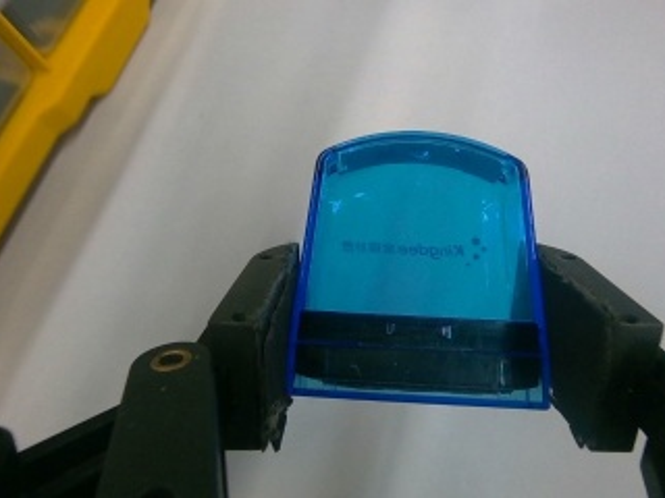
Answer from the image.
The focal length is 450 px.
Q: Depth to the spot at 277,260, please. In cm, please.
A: It's about 9.3 centimetres away.
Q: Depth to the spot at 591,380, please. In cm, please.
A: It's about 7.0 centimetres away.
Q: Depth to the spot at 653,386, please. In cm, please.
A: It's about 6.5 centimetres away.
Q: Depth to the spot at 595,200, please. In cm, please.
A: It's about 19.3 centimetres away.
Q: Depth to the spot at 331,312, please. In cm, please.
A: It's about 8.4 centimetres away.
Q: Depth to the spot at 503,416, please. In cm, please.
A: It's about 16.8 centimetres away.
